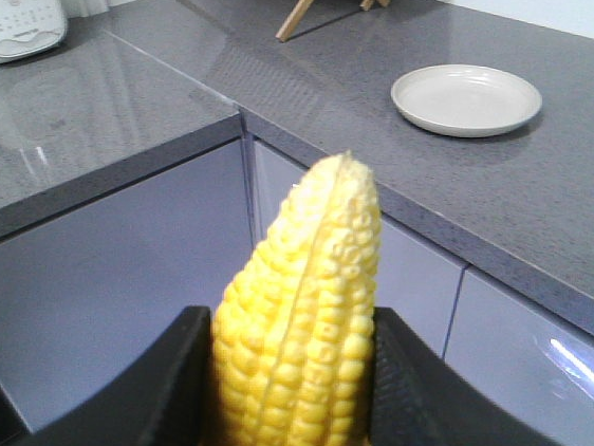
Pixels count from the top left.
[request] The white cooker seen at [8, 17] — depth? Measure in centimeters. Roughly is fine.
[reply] About 104 cm.
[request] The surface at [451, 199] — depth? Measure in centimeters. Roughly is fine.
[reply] About 61 cm.
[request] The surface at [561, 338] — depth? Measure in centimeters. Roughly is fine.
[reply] About 58 cm.
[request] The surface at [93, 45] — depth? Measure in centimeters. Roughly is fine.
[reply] About 105 cm.
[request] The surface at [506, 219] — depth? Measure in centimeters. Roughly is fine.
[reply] About 58 cm.
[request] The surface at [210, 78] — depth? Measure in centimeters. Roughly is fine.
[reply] About 90 cm.
